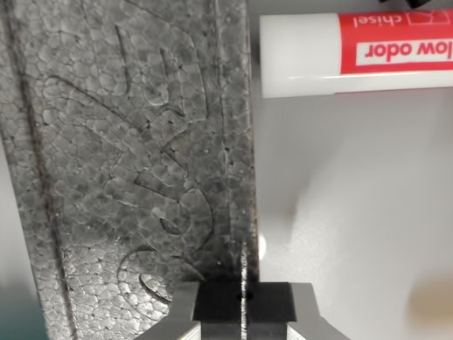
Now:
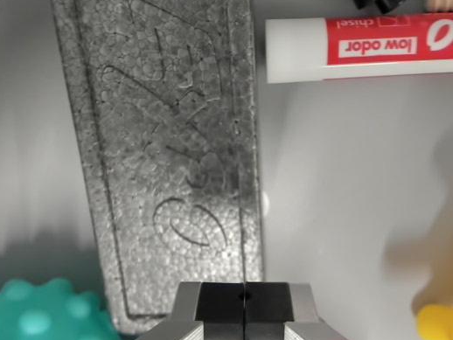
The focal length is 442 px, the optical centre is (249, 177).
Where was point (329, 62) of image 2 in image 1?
[343, 71]
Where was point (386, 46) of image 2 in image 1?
[420, 51]
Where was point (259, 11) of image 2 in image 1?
[255, 7]
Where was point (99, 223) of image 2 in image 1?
[44, 283]
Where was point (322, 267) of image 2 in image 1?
[332, 320]
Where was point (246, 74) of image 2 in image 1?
[240, 88]
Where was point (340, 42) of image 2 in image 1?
[358, 45]
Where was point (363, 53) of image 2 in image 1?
[388, 60]
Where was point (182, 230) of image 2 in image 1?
[156, 288]
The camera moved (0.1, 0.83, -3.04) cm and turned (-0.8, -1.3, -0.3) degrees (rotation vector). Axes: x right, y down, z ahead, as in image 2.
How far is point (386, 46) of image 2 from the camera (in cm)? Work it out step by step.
Match in image 1: (420, 51)
Lens distortion: small
Corrected for the turn = (420, 51) rotated by (0.8, 1.3, 0.3) degrees = (433, 44)
Shift in x = 433 - 386 = 47 px
Pixels from centre = 433 - 249 = 184 px
Depth = (focal length × move right - pixels from centre × move ahead) / shift = (442 × 0.1 - 184 × (-3.04)) / 47 = (44.2 - (-559.36)) / 47 = 603.56 / 47 = 12.8 cm
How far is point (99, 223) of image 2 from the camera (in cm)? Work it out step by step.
Match in image 1: (44, 283)
Lens distortion: small
Corrected for the turn = (44, 283) rotated by (0.8, 1.3, 0.3) degrees = (56, 274)
Shift in y = 274 - 223 = 51 px
Pixels from centre = 274 - 177 = 97 px
Depth = (focal length × move down - pixels from centre × move ahead) / shift = (442 × 0.83 - 97 × (-3.04)) / 51 = (366.86 - (-294.88)) / 51 = 661.74 / 51 = 13.0 cm
